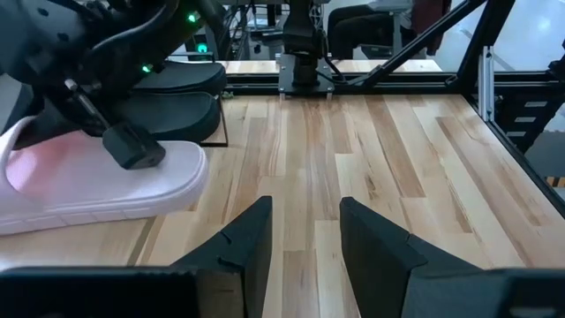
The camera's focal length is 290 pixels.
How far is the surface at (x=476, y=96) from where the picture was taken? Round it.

about 25 inches

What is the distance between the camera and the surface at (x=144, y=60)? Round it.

about 9 inches

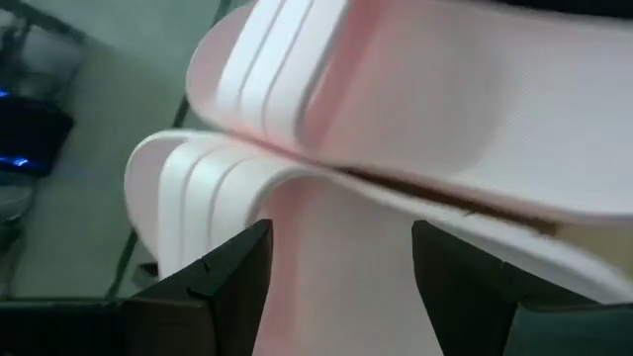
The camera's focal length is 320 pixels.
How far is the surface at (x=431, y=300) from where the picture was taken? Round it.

about 4 inches

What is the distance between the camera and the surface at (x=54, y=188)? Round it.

about 89 inches

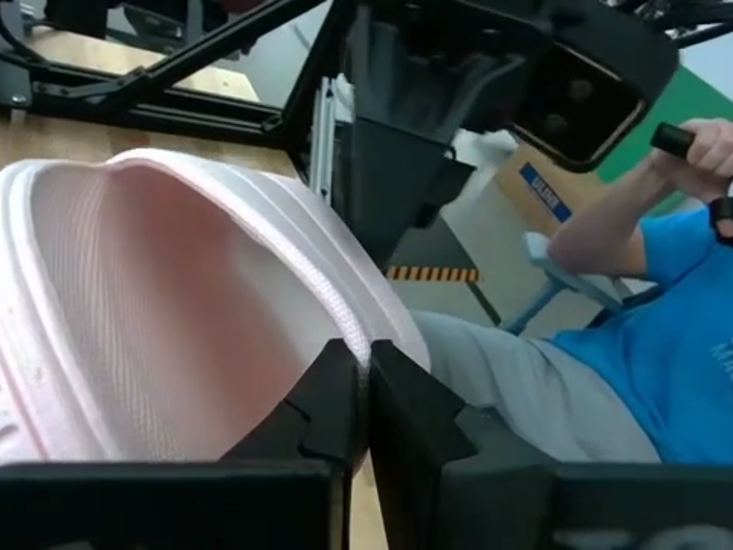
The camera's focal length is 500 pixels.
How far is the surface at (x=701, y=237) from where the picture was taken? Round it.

about 37 inches

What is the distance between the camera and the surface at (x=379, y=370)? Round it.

about 3 inches

